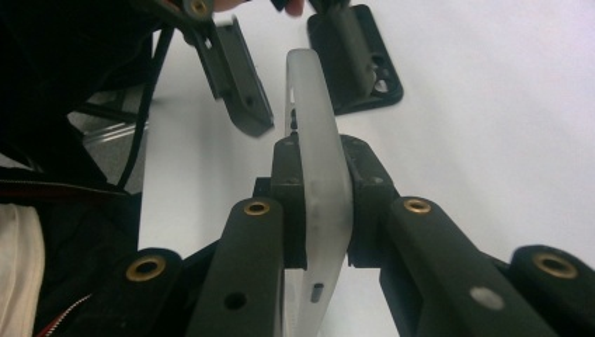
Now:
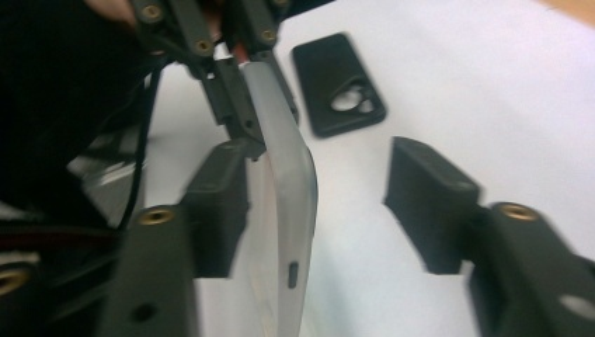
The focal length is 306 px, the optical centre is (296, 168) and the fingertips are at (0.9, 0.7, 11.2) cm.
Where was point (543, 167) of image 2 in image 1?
[561, 167]
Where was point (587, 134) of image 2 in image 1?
out of view
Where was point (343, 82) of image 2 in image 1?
[360, 58]
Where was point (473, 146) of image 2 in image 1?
[490, 139]
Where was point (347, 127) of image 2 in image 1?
[359, 106]
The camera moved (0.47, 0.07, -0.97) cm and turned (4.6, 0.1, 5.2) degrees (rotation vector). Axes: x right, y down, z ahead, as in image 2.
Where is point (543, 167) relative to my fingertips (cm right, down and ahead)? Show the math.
Same point in image 1: (561, 167)
Lens distortion: small
Without the rotation = (561, 167) rotated by (-4.6, -0.1, -5.2) degrees = (560, 168)
Disparity in x = 560 − 543 = 17 px
Pixels from centre = 560 − 296 = 264 px
Depth = (focal length × move right − pixels from centre × move ahead) / disparity = (306 × 0.47 − 264 × (-0.97)) / 17 = (143.82 − (-256.08)) / 17 = 399.9 / 17 = 23.5 cm
Right of the camera ≈ 19.2 cm
Down from the camera ≈ 0.0 cm
Offset = (right, down, depth) − fingertips = (19.2, 0.0, 23.5) − (0.9, 0.7, 11.2) = (18.3, -0.7, 12.3) cm
If I closed now, would that point be between the fingertips? no
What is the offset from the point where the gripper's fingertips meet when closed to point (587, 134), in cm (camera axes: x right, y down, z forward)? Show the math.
Same point in image 1: out of view, so can't triangulate
Depth ≈ 24.6 cm
Right of the camera = (x − centre x) × depth / focal length = (587 − 296) × 24.6 / 306 = 23.4 cm
Down from the camera = (y − centre y) × depth / focal length = (134 − 168) × 24.6 / 306 = -2.7 cm
Offset = (right, down, depth) − fingertips = (23.4, -2.7, 24.6) − (0.9, 0.7, 11.2) = (22.5, -3.4, 13.4) cm
If I closed now, would that point be between the fingertips? no
